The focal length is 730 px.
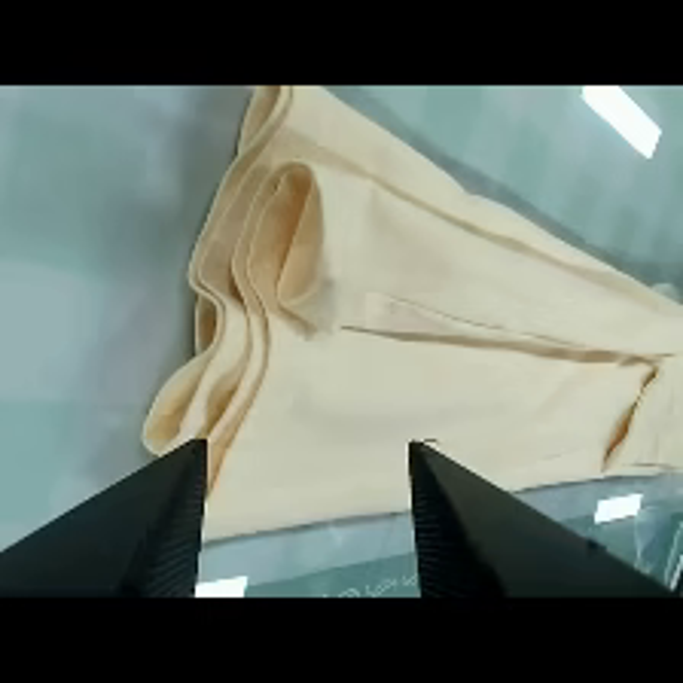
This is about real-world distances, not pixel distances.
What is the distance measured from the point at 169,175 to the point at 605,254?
1.143 ft

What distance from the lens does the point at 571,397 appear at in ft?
1.699

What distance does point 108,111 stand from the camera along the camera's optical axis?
0.206m

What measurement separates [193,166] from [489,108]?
6.60 inches

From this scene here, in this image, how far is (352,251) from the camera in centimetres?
29.7

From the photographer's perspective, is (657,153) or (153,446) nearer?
(153,446)

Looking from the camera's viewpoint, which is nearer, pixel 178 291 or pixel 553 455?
pixel 178 291

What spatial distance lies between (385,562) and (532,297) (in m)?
0.173

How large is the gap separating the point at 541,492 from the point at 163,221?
391mm

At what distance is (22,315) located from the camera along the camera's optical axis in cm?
20.6

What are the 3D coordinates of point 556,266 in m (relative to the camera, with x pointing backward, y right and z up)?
(-0.437, 0.142, 0.052)

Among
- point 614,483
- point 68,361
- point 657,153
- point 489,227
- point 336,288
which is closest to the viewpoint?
point 68,361

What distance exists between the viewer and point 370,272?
31.1cm

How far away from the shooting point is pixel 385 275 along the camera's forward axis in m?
0.321

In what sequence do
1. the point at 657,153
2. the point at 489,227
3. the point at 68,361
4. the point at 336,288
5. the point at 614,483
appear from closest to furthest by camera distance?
the point at 68,361 < the point at 336,288 < the point at 489,227 < the point at 657,153 < the point at 614,483

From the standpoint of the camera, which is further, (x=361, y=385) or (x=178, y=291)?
(x=361, y=385)

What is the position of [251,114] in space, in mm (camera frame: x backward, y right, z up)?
(-241, -22, 79)

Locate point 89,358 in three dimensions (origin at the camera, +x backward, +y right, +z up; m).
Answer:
(-0.226, -0.070, -0.002)

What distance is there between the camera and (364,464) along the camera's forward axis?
354 millimetres

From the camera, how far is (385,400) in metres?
0.347

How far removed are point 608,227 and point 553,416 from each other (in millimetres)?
132

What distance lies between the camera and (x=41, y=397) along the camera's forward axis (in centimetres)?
21.8

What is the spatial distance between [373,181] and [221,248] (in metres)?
0.078
